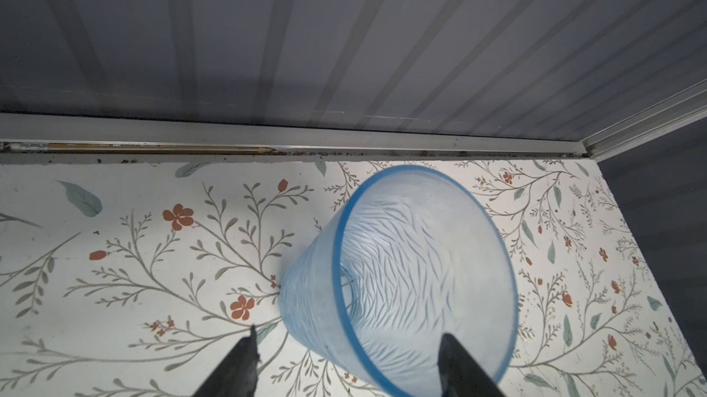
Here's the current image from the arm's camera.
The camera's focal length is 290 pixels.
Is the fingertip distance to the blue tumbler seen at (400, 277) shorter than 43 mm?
Nope

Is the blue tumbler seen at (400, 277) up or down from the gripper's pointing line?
Down

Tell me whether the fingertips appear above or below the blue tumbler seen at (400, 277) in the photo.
Below

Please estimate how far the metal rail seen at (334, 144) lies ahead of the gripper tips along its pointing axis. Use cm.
22.5 cm

